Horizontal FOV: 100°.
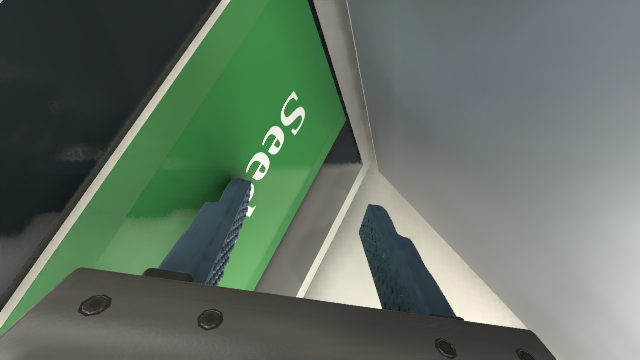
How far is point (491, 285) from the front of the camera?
0.979 ft

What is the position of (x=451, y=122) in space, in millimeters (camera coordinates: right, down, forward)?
(71, -31, 146)

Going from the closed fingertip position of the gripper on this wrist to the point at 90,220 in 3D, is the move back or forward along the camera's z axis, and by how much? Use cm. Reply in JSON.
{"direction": "back", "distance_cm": 6.2}

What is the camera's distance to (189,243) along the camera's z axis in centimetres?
8.9

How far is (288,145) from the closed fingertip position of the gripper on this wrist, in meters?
0.05

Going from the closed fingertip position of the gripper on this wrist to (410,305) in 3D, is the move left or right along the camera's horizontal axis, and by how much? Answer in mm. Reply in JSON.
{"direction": "right", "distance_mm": 37}

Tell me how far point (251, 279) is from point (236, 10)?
17.3 centimetres

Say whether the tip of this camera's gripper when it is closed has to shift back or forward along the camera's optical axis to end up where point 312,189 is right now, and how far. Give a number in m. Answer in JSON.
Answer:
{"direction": "forward", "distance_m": 0.099}

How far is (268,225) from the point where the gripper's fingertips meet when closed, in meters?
0.06

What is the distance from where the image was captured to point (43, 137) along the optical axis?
2.95 inches

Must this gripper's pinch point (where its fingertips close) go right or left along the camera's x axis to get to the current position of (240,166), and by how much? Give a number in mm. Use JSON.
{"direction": "left", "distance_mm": 35}

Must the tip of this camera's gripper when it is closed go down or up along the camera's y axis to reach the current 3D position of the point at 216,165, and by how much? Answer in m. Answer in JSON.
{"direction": "up", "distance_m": 0.022}

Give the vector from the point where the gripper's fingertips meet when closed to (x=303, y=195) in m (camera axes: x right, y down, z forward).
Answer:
(-0.007, -0.003, 0.076)

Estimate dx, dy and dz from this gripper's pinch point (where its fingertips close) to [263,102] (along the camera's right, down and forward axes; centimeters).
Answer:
(-2.2, -5.6, -1.2)

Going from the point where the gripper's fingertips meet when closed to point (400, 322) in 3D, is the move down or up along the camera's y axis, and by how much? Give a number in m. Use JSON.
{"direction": "down", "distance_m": 0.018}

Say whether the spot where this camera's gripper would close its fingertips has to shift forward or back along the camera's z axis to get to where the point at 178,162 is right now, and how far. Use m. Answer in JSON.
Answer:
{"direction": "back", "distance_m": 0.042}

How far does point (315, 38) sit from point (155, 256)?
0.14m

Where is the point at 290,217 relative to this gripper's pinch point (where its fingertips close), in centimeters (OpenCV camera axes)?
(-1.7, 1.5, 7.0)

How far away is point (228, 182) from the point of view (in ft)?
0.46

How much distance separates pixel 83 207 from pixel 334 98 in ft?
0.54
